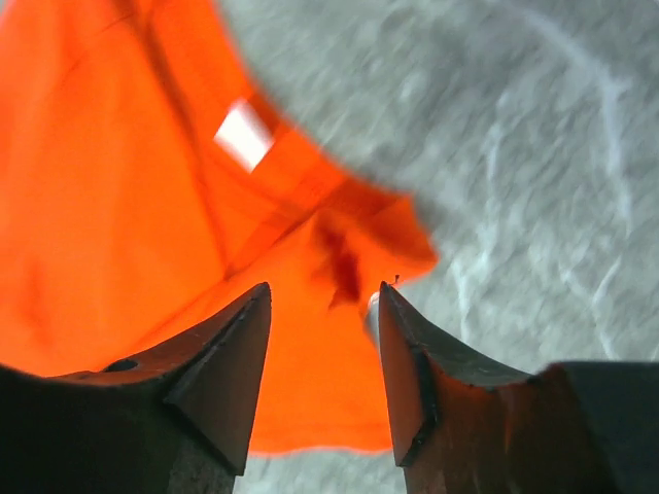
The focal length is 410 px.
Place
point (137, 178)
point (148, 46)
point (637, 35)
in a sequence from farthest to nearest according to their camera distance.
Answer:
point (137, 178) → point (148, 46) → point (637, 35)

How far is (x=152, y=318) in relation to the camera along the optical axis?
0.27 meters

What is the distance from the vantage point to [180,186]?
0.738ft

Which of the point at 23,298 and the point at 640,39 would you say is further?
the point at 23,298

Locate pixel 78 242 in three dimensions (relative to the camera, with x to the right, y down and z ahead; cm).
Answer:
(-16.0, -0.2, 24.8)

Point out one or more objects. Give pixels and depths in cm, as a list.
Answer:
- white label (244, 134): 20.7 cm

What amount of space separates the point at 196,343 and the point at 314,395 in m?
0.20

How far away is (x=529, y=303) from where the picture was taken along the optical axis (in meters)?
0.23

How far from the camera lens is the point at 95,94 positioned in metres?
0.21

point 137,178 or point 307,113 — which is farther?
point 137,178

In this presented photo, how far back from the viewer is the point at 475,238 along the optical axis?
21.8 centimetres

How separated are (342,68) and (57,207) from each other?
18.7cm

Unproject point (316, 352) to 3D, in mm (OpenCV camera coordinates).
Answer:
(-14, 69, 258)

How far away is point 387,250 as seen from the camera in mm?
215

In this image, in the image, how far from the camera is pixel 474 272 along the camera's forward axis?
0.740ft

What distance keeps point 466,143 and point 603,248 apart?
92 mm

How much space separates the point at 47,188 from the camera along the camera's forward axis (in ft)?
0.77

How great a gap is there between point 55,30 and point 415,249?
0.692 ft
